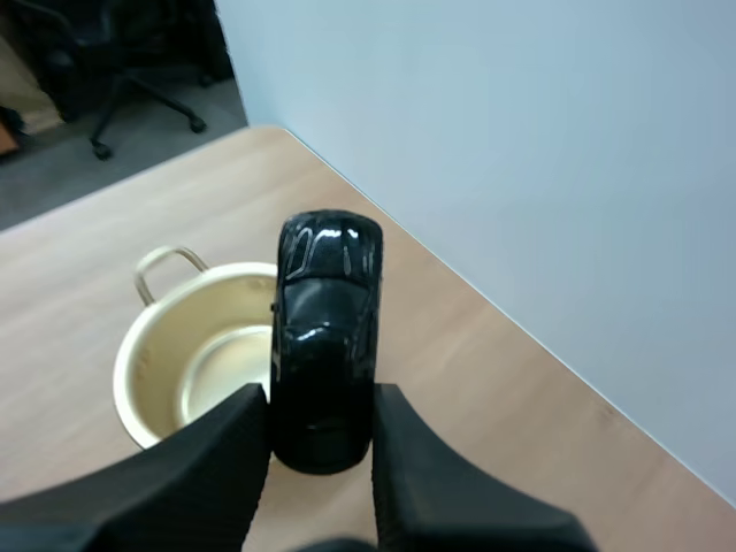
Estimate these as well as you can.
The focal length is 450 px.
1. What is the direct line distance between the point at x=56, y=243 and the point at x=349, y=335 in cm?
53.8
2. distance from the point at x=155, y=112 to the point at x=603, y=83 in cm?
191.9
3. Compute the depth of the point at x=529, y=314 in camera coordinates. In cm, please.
39.2
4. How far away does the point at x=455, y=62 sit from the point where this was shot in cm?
30.5
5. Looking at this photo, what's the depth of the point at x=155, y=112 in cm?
177.4
